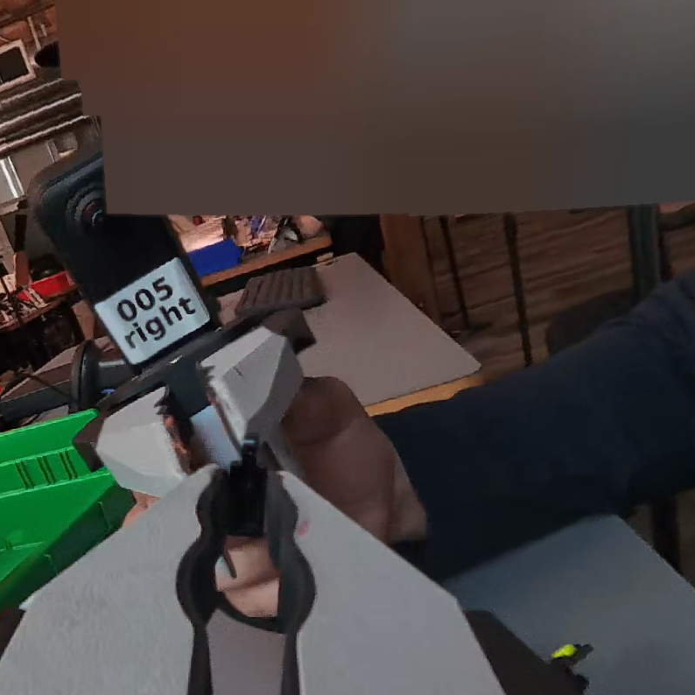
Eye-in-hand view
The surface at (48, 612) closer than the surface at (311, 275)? yes
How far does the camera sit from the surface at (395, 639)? ~3.3 inches
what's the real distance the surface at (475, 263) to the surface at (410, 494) ~180.3 inches
